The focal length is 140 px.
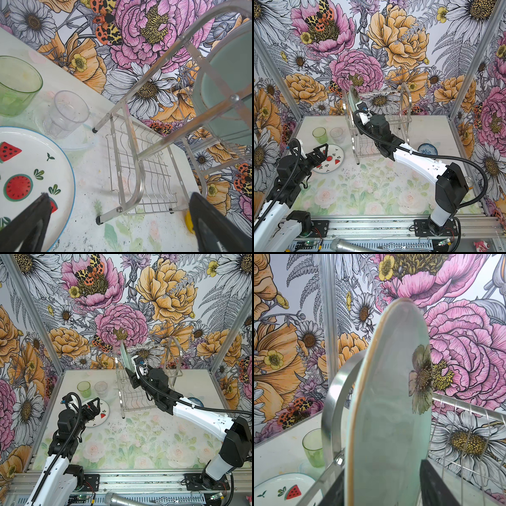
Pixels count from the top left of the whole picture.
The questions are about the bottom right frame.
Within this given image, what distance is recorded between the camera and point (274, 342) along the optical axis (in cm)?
51.5

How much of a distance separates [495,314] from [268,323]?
0.648 m

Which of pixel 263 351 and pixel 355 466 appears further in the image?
pixel 263 351

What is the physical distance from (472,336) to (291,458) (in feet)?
2.109

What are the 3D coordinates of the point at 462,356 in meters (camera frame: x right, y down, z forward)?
(0.229, -0.059, 0.377)

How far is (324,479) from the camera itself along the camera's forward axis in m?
0.117

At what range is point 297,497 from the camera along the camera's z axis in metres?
0.365

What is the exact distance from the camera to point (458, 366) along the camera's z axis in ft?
1.285

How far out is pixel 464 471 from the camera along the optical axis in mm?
457

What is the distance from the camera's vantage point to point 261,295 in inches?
17.99

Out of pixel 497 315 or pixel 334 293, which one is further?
pixel 334 293

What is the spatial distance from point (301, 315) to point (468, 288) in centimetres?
54.8

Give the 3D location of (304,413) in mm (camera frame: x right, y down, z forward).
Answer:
(-356, 151, 688)

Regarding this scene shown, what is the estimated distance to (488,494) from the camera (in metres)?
0.426

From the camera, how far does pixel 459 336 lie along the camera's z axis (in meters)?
0.372

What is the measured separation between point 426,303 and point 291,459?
621mm

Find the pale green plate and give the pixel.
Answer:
(387, 417)
